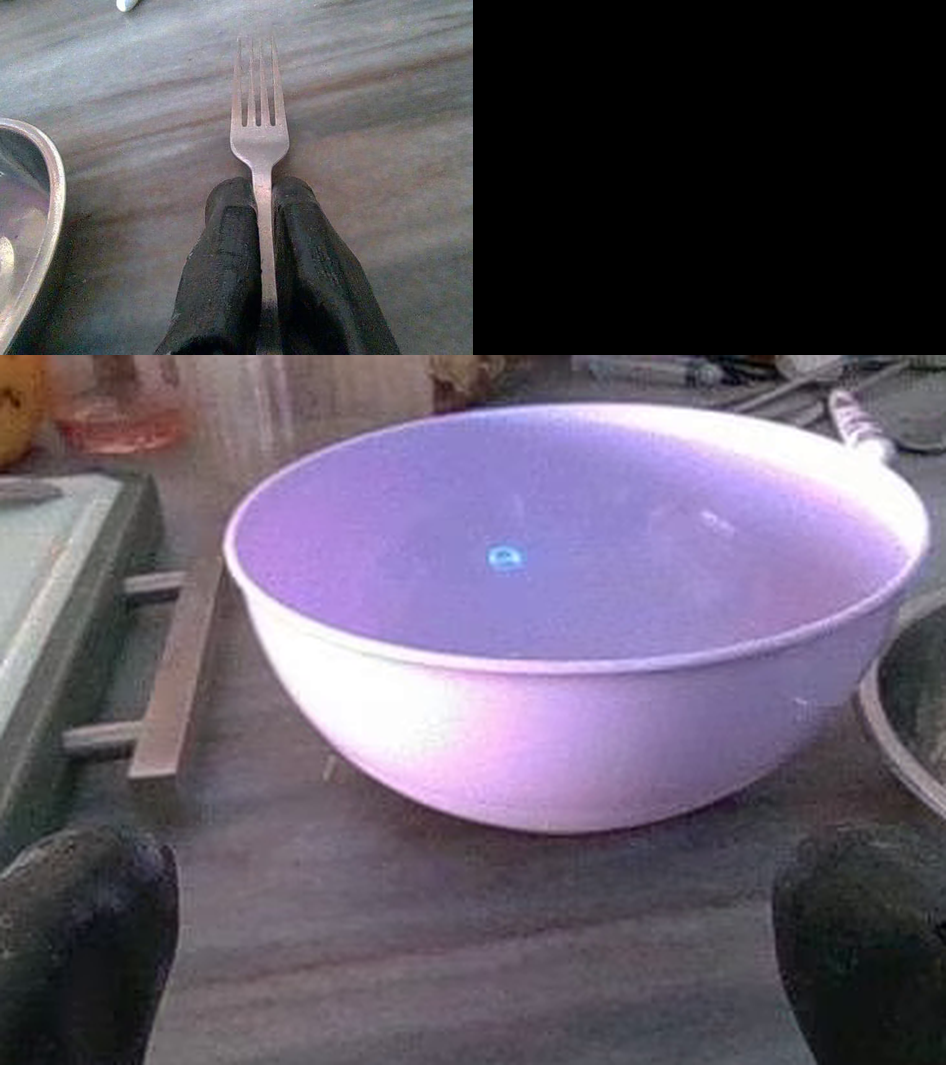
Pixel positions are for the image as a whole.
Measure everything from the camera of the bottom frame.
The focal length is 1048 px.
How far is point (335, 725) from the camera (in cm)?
19.7
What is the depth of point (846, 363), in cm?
47.8
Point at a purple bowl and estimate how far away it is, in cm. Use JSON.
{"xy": [572, 593], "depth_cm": 26.0}
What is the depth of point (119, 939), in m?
0.084
